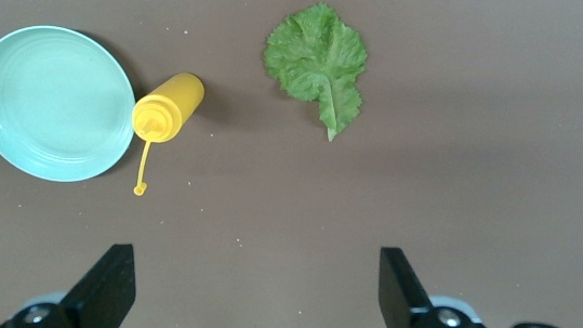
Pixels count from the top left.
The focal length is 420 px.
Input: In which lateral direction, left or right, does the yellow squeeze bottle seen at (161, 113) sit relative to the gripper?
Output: left
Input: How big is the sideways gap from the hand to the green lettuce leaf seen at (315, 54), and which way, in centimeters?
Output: 4.7 cm right
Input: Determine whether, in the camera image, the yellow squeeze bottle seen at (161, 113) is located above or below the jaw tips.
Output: above
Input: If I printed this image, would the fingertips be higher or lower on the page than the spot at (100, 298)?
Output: higher
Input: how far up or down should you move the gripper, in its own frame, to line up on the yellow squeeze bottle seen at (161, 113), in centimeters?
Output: 2.6 cm up
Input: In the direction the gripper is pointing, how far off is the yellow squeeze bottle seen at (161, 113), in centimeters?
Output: 22.7 cm
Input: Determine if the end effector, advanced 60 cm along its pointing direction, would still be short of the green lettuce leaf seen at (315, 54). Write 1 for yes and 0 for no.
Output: 0
